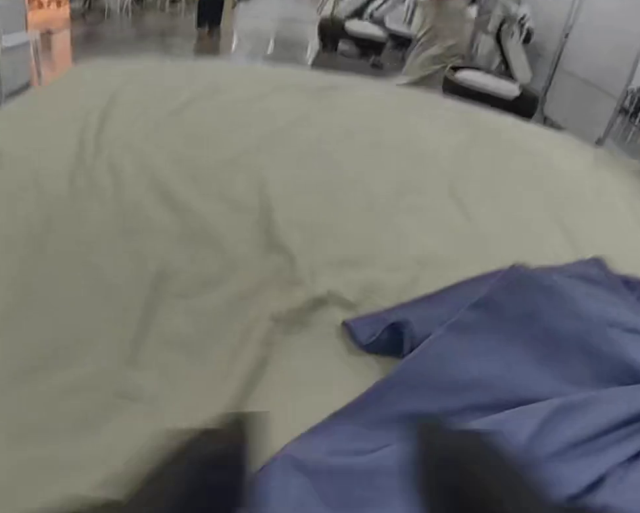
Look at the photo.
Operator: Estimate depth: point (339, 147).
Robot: 52.1 centimeters
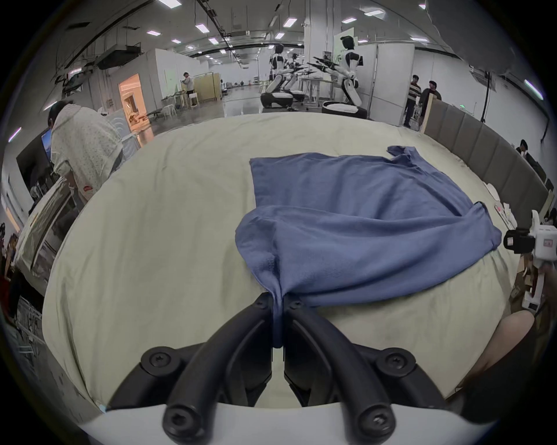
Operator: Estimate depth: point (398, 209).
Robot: 22.4 centimeters
